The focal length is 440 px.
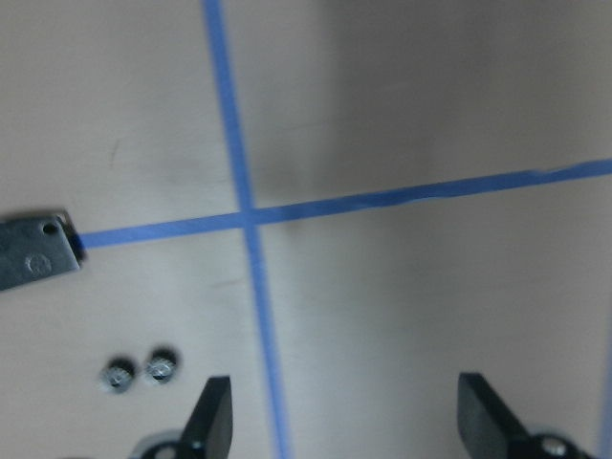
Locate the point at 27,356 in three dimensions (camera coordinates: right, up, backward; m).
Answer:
(-0.187, -0.083, -0.293)

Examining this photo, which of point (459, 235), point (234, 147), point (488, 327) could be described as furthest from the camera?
point (488, 327)

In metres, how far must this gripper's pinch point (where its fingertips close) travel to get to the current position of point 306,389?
0.16

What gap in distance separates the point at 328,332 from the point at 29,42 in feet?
0.80

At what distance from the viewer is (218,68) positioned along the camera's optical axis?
24.5 centimetres

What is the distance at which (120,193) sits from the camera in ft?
0.86

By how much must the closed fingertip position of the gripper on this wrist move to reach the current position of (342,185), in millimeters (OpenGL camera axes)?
(8, 85, -107)

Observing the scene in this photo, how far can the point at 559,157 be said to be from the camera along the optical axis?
26.7 cm

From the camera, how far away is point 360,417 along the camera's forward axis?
31.8cm

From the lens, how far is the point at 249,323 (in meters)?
0.29

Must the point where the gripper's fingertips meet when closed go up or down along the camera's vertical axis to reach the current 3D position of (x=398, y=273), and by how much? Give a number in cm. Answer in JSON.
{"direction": "up", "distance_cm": 3.0}

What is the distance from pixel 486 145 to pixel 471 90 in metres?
0.03

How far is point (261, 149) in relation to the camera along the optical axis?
0.26m

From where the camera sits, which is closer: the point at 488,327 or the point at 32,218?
the point at 32,218

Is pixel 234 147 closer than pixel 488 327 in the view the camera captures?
Yes

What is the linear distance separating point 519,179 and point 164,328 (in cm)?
24.4

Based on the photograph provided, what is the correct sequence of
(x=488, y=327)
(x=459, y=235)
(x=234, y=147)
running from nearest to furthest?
1. (x=234, y=147)
2. (x=459, y=235)
3. (x=488, y=327)

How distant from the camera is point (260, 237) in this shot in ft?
0.90

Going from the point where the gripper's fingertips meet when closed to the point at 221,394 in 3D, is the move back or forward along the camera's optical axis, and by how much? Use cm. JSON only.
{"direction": "back", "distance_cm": 2.5}

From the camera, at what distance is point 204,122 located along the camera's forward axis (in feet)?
0.83

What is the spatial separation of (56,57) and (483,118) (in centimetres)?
24.1

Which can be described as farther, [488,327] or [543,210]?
[488,327]

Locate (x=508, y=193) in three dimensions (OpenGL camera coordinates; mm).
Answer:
(123, 23, -273)

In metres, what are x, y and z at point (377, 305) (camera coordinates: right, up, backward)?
(0.045, -0.049, -0.292)

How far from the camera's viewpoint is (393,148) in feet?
0.86

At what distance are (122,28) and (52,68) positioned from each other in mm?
45

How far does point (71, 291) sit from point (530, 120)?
30.0 cm
